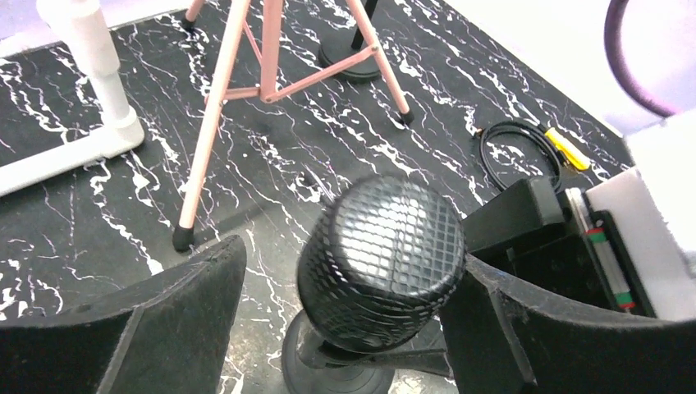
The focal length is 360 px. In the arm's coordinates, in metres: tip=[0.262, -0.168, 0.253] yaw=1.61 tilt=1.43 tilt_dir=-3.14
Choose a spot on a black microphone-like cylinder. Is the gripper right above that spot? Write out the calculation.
Black microphone-like cylinder: pixel (380, 268)
Where the gripper would land: (286, 341)
Error right in the picture: about -0.001 m
Error up in the picture: about -0.032 m (as if seen from straight overhead; perspective puts the point's pixel above the landing spot)
Picture right, in the arm's axes = (cos(yaw), sin(yaw)) = (cos(1.61), sin(1.61)) = (-0.039, 0.999)
Picture up, in the arm's axes = (-sin(yaw), cos(yaw)) = (-0.999, -0.039)
Move = error right * picture right + error up * picture up = -0.001 * (-0.039, 0.999) + (-0.032) * (-0.999, -0.039) = (0.032, 0.000) m
Goal = tip + move = (0.262, -0.168) + (0.032, 0.000) = (0.294, -0.168) m
Length of the move = sqrt(0.032^2 + 0.000^2) = 0.032 m
Lined up (within 0.02 m)? 0.032 >= 0.02, so no
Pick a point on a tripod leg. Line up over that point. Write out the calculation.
Tripod leg: pixel (182, 240)
Where the gripper would land: (286, 341)
Error right in the picture: about -0.114 m
Error up in the picture: about 0.092 m
Picture right, in the arm's axes = (cos(yaw), sin(yaw)) = (cos(1.61), sin(1.61)) = (-0.039, 0.999)
Picture up, in the arm's axes = (-sin(yaw), cos(yaw)) = (-0.999, -0.039)
Move = error right * picture right + error up * picture up = -0.114 * (-0.039, 0.999) + 0.092 * (-0.999, -0.039) = (-0.087, -0.117) m
Goal = tip + move = (0.262, -0.168) + (-0.087, -0.117) = (0.175, -0.285) m
Length of the move = sqrt((-0.087)^2 + (-0.117)^2) = 0.146 m
Lined up already (within 0.02 m)? 0.146 >= 0.02, so no
